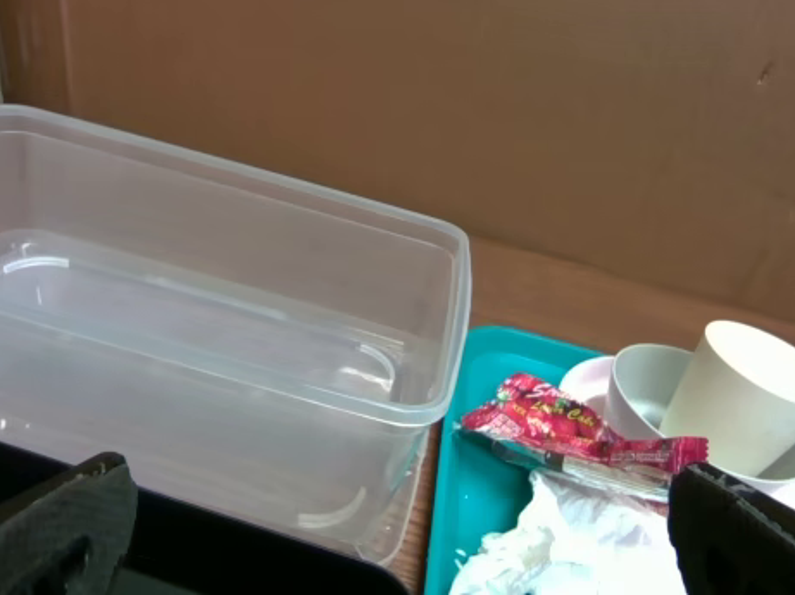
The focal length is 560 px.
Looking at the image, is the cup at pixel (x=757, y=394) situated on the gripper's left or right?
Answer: right
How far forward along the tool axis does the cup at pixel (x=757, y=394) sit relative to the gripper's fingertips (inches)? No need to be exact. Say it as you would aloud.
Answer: seven inches
